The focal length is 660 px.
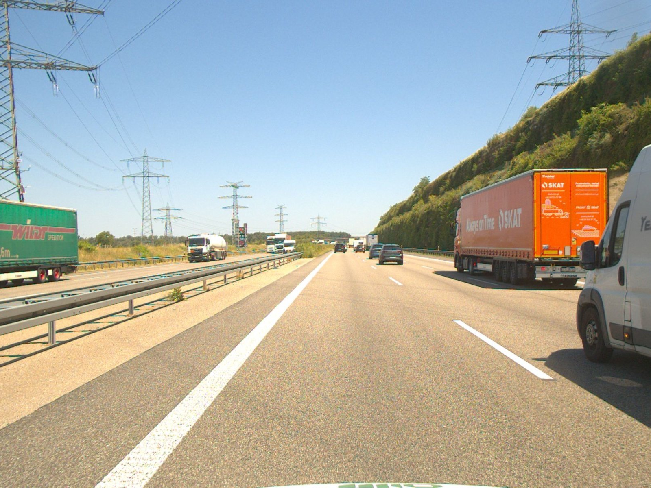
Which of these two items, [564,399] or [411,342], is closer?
[564,399]

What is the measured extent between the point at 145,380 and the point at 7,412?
4.96 ft

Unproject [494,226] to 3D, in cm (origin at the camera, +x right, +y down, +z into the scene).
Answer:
(735, -73, 2828)

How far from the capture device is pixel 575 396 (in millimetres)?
6606

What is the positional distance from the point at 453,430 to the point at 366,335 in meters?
5.73

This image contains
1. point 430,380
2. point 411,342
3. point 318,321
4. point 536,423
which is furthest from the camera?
point 318,321

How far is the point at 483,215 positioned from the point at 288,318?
19.0 metres

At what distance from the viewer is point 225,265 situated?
1098 inches

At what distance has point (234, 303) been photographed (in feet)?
55.8

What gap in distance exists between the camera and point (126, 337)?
11114 millimetres

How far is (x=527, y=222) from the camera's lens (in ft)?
76.5

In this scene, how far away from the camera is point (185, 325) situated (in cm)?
1255

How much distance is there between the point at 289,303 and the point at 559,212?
32.2 feet

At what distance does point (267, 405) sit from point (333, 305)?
10.4 metres

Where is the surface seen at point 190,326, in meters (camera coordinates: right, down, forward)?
(-2.50, 1.45, 12.33)

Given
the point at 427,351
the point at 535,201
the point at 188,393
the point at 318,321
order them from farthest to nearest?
the point at 535,201 → the point at 318,321 → the point at 427,351 → the point at 188,393

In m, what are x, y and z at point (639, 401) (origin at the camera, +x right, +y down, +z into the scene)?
(3.12, 1.50, 6.40)

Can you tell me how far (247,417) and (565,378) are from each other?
3822 millimetres

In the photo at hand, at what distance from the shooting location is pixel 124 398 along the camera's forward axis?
6.57 meters

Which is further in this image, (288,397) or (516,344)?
(516,344)

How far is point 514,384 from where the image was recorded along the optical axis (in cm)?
718

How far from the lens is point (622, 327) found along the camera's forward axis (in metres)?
7.79

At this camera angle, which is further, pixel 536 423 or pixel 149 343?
pixel 149 343
